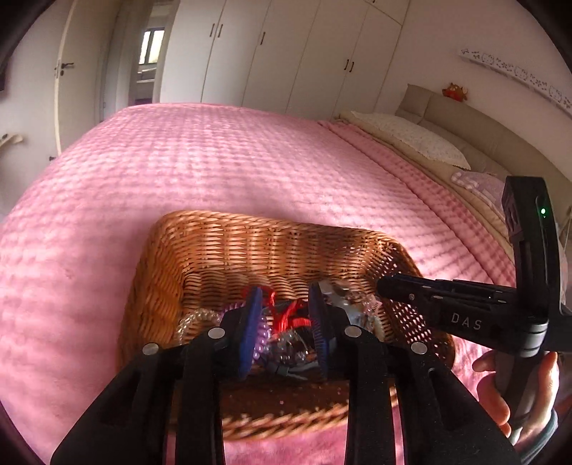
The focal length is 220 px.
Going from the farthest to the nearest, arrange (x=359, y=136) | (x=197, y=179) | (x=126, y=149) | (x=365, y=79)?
1. (x=365, y=79)
2. (x=359, y=136)
3. (x=126, y=149)
4. (x=197, y=179)

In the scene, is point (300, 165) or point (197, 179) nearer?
point (197, 179)

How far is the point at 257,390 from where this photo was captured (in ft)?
0.435

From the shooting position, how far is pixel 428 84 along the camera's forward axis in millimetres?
1275

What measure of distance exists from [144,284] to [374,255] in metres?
0.259

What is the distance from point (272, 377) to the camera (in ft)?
0.460

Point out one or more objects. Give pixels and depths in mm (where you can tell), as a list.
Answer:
- wicker basket (271, 242): 232 mm
- pink quilt (214, 161): 425 mm
- red cord (286, 316)
- purple coil band (262, 337)
- clear coil band (195, 322)

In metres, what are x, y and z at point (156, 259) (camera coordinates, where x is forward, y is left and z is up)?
(0.156, 0.105, -0.018)

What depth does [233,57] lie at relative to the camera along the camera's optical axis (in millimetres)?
1274

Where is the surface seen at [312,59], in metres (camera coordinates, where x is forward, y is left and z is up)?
(1.454, -0.237, 1.555)

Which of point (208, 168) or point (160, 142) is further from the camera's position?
point (160, 142)

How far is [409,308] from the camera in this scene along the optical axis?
21.8 centimetres

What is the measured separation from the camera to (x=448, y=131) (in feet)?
3.604

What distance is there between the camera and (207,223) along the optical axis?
0.207 m

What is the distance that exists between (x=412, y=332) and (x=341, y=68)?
7.220 ft

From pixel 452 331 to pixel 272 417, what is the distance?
0.111 meters

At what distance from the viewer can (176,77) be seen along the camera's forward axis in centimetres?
122.3

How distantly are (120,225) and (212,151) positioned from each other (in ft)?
0.991
